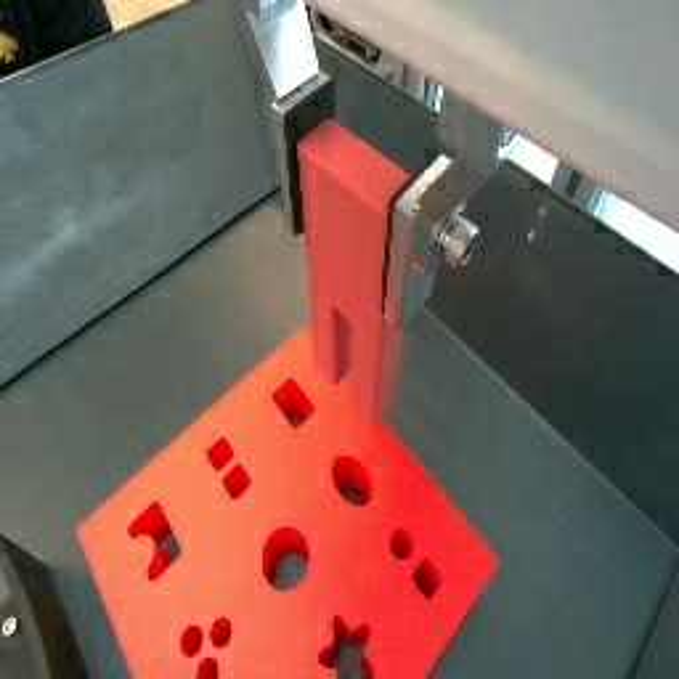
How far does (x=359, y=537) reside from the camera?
0.313 m

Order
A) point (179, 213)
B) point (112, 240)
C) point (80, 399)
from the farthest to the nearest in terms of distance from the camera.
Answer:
point (179, 213) > point (112, 240) > point (80, 399)

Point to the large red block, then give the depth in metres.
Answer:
(277, 452), 0.346 metres

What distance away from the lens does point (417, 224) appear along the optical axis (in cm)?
10.5

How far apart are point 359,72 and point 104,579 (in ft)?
1.330

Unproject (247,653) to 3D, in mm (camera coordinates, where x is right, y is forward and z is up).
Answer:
(-57, 277, -159)

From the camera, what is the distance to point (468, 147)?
10.1cm

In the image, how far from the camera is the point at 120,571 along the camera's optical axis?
301mm

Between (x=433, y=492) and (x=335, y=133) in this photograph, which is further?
(x=433, y=492)

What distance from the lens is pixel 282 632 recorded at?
0.929ft

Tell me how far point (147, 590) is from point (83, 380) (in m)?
0.220

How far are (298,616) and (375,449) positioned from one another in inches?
4.45

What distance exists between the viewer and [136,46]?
1.596 feet

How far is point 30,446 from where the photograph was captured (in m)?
0.404

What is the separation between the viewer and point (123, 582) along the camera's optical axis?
0.978ft

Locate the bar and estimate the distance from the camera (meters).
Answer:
(346,266), 0.142 meters

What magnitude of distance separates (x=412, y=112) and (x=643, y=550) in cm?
35.7

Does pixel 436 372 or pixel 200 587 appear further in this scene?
pixel 436 372

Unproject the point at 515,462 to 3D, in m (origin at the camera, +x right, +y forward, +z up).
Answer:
(0.176, 0.393, -0.089)
